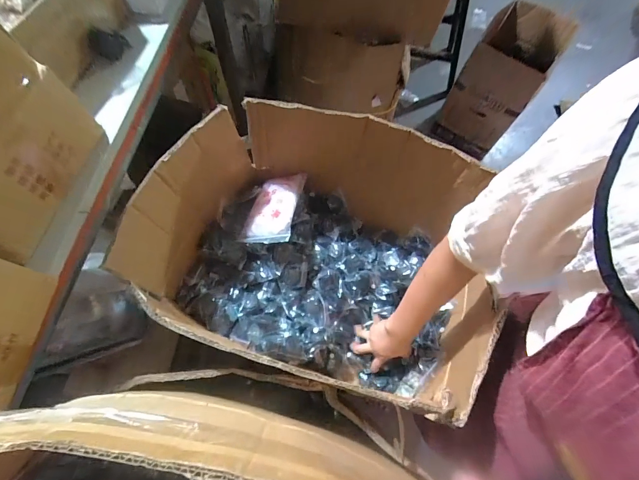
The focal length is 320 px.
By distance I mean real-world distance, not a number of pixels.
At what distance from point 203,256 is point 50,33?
46.5 centimetres

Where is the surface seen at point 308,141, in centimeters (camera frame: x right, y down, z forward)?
(-2.4, -20.4, 66.0)

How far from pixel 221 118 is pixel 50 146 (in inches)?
10.51

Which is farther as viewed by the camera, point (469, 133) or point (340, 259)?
point (469, 133)

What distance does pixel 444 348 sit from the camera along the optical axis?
0.627 metres

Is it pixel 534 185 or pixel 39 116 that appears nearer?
pixel 534 185

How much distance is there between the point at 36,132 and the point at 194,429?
17.31 inches

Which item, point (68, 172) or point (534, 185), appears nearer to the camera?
point (534, 185)

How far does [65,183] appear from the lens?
1.509 feet

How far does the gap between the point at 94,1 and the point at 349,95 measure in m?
0.961

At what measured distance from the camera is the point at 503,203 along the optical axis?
0.302 metres

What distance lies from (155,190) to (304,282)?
37.0 centimetres

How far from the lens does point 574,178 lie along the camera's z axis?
217 mm

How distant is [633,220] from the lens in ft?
0.591

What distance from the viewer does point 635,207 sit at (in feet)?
0.590

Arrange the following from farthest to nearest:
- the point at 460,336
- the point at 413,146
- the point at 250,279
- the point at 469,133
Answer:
the point at 469,133
the point at 250,279
the point at 413,146
the point at 460,336

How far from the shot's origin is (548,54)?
4.506 feet

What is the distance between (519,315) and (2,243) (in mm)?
698

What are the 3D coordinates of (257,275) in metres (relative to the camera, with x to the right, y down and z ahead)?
(-0.143, 0.081, 0.723)

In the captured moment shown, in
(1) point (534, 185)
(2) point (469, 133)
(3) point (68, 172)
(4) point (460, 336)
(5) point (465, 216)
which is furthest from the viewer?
(2) point (469, 133)

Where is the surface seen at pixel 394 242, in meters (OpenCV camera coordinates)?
(0.196, 0.007, 0.825)

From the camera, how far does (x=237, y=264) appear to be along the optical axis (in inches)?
28.97

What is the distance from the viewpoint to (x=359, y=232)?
2.749 ft
